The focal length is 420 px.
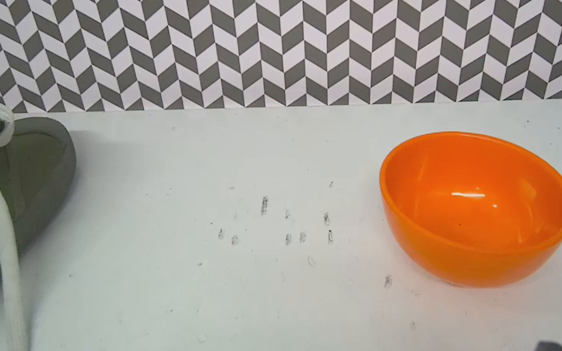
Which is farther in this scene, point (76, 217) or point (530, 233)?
point (76, 217)

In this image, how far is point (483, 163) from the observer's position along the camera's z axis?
0.306 m

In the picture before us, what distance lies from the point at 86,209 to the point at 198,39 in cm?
20.9

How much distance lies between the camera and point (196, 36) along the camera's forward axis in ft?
1.481

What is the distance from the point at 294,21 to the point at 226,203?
205mm

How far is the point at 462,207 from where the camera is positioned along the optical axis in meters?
0.313

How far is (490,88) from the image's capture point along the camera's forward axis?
1.555 feet

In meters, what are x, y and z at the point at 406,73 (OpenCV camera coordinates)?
(0.140, -0.108, 0.467)

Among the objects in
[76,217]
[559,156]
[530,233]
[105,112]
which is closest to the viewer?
[530,233]

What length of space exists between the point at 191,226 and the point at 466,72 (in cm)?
33.8

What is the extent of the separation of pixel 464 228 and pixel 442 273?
59mm

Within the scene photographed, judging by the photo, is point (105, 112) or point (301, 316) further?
point (105, 112)

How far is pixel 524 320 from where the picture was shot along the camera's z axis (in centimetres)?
26.3

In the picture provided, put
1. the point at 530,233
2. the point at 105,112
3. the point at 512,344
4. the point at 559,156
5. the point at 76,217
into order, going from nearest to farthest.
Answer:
the point at 512,344, the point at 530,233, the point at 76,217, the point at 559,156, the point at 105,112

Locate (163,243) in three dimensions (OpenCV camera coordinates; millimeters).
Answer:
(-86, 45, 317)

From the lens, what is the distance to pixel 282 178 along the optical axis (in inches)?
14.90

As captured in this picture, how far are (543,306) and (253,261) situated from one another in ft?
0.596

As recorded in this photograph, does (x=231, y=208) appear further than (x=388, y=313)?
Yes

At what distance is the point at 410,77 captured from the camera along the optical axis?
1.542 ft

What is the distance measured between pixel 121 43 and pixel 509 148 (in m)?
0.395

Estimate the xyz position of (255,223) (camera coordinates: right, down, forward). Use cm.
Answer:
(-2.0, 3.3, 33.0)

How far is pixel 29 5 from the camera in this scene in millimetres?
443

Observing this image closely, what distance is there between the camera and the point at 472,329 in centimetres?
25.9
